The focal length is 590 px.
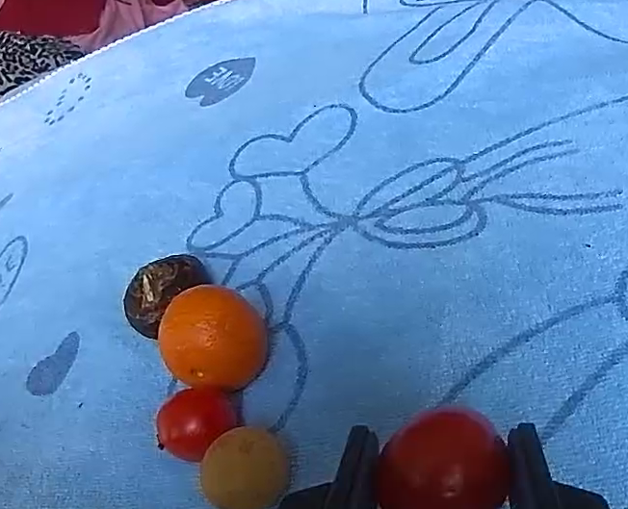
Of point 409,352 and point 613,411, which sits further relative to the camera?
point 409,352

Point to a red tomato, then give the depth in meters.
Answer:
[446, 477], 0.103 meters

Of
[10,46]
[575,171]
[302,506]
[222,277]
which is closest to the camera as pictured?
[302,506]

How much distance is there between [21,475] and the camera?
0.220 metres

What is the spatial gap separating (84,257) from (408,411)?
230mm

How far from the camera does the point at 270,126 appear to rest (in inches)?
14.18

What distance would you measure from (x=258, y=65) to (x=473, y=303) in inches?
12.78

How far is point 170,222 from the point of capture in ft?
1.056

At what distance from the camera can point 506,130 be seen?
10.99 inches

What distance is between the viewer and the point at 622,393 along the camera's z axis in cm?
15.4

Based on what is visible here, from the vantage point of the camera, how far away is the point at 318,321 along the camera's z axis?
8.81 inches

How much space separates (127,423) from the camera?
8.74 inches

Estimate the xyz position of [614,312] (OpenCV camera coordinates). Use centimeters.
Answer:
(9.9, 1.9, 17.7)

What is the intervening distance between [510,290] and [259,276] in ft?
0.355

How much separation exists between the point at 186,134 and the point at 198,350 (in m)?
0.241

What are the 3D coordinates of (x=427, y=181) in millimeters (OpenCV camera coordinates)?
(51, -34, 268)

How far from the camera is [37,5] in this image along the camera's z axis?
6.235 feet

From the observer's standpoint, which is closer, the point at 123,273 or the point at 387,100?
the point at 123,273
